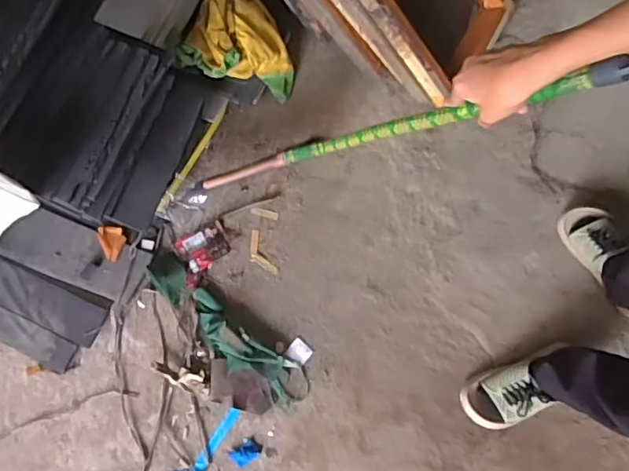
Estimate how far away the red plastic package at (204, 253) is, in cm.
118.0
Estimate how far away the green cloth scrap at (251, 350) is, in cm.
112.9
